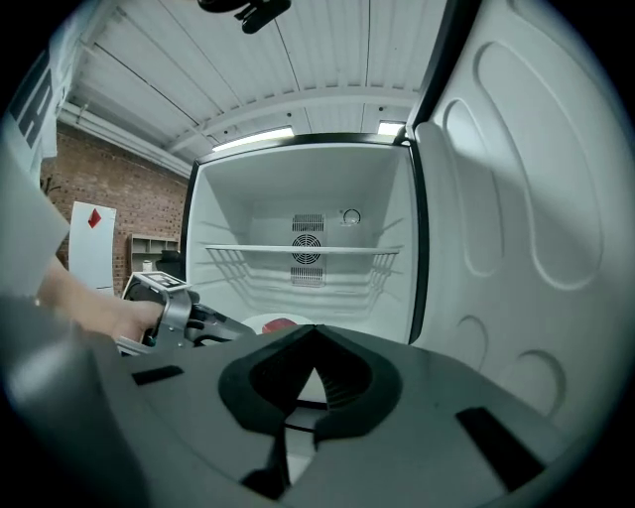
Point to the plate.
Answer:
(260, 324)

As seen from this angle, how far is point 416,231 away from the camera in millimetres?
176

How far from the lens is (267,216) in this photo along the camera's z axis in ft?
1.39

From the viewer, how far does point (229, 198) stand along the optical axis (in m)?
0.32

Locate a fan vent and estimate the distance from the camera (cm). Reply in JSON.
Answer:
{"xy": [306, 239], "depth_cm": 41.2}

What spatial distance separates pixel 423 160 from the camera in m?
0.12

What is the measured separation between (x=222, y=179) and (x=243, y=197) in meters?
0.09

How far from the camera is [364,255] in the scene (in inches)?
15.22

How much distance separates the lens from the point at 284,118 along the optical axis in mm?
1650

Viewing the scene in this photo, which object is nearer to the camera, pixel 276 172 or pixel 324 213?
pixel 276 172

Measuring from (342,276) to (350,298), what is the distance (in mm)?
65

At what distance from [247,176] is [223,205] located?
0.10m

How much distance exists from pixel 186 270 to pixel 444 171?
15.51 inches

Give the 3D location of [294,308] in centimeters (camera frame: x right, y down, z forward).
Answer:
(-6.3, 15.5, 41.2)

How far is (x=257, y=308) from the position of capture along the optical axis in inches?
16.50

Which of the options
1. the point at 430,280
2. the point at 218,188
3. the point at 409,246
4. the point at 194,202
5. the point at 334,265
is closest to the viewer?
the point at 430,280

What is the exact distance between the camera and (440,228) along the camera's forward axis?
11.5 centimetres

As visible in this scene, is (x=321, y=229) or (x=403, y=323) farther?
(x=321, y=229)

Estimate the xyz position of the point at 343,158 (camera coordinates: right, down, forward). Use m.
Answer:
(0.045, -0.157, 0.220)
